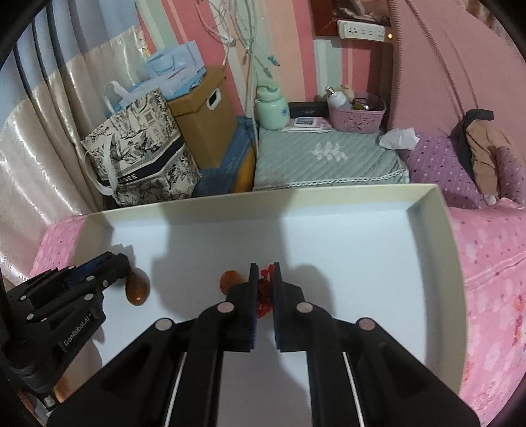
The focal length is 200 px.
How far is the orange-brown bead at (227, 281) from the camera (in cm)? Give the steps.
Real span: about 1.6 cm
Edge pixels: (219, 287), (239, 273)
Apparent span = sqrt((239 - 219)^2 + (287 - 273)^2) = 24 px
Distance = focal length * real span / apparent span = 200 * 1.6 / 24 = 13.3 cm
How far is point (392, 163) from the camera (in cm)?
50.5
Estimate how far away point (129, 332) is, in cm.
12.7
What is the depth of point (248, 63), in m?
0.54
